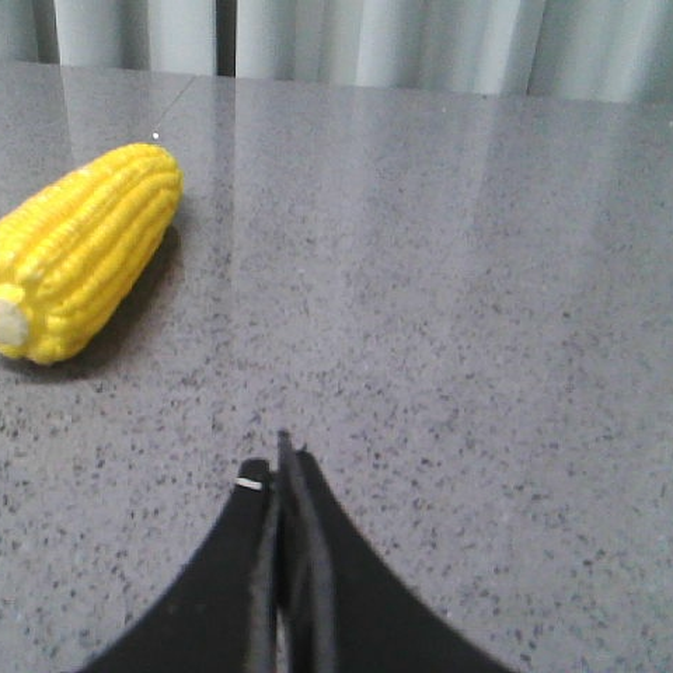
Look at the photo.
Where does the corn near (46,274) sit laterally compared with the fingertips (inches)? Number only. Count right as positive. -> -3.0
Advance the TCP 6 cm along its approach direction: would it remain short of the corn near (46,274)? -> yes
